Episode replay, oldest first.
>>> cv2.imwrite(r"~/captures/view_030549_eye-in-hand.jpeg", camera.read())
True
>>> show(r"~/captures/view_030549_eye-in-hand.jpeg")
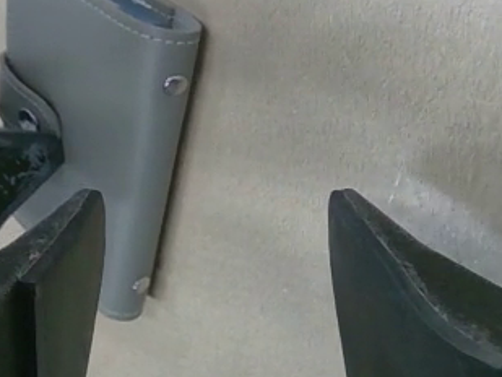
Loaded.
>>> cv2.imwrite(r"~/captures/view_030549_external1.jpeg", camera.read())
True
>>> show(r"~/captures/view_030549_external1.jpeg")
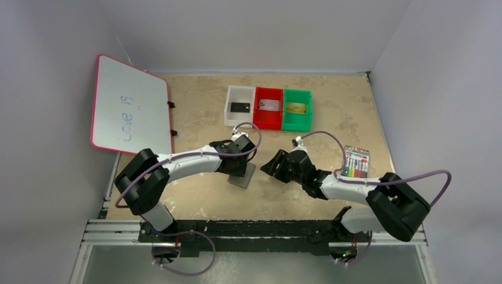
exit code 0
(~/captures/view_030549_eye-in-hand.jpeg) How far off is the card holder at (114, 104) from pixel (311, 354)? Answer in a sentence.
The 3D distance between pixel (311, 354) and the card holder at (114, 104) comes to 9.0cm.

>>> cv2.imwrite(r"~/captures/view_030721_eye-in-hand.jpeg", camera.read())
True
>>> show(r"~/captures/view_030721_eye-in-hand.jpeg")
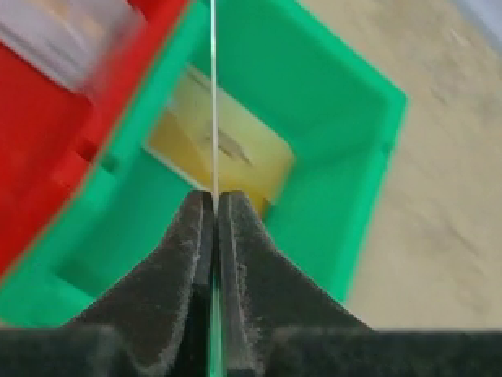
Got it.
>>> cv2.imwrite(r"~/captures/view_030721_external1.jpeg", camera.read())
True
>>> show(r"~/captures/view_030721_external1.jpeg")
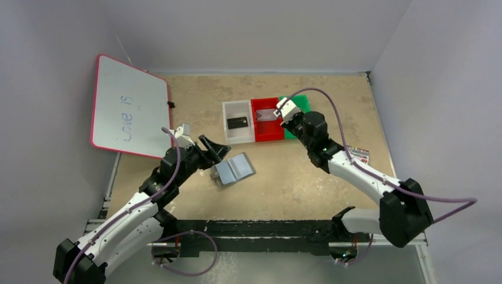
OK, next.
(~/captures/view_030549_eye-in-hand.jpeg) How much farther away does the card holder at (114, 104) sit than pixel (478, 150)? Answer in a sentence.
The card holder at (114, 104) is farther from the camera than pixel (478, 150) by 5.6cm.

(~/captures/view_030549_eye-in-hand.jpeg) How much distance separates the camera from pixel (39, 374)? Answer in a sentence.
Pixel (39, 374) lies at roughly 9.8cm from the camera.

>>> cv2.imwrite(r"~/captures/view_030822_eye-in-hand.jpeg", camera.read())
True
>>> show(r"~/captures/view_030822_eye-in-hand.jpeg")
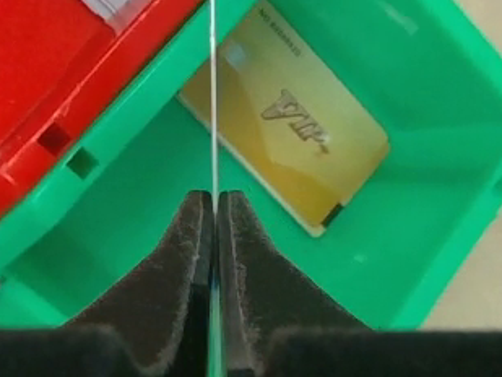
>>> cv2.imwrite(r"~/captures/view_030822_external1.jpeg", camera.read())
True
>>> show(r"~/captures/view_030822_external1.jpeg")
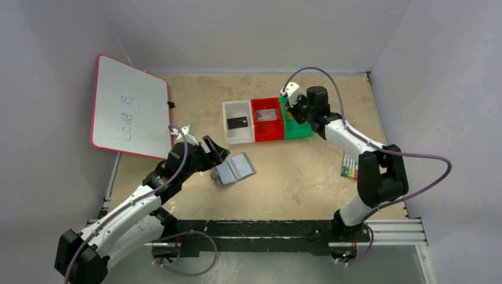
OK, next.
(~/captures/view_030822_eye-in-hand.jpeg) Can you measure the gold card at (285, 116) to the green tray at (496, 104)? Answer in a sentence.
The actual distance between the gold card at (285, 116) and the green tray at (496, 104) is close to 8.2cm.

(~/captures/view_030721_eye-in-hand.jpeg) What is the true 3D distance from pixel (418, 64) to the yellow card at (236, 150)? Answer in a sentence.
distance from pixel (418, 64) to the yellow card at (236, 150) is roughly 17.9cm

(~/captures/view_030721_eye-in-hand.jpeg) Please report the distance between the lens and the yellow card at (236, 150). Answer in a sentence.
The yellow card at (236, 150) has a depth from the camera of 37.4cm.

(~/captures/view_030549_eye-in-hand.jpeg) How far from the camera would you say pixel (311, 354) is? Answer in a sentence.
Along the camera's viewing axis, pixel (311, 354) is 20.0cm out.

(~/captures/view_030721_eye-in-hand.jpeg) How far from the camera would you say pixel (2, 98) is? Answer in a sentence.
The depth at pixel (2, 98) is 31.4cm.

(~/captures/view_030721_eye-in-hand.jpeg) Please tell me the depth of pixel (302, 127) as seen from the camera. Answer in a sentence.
Pixel (302, 127) appears at a camera distance of 38.4cm.

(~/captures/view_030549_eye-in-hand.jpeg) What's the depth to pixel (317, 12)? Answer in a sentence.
Pixel (317, 12) is at a depth of 16.4cm.

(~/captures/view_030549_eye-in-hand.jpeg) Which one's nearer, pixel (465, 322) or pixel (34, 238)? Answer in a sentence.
Of pixel (34, 238) and pixel (465, 322), the one nearer the lens is pixel (465, 322).

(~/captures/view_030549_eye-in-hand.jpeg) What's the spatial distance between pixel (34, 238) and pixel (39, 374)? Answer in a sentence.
Taking depth into account, pixel (34, 238) and pixel (39, 374) are 2.4cm apart.

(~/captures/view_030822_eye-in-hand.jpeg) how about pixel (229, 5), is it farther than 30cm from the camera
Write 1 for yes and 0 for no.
0

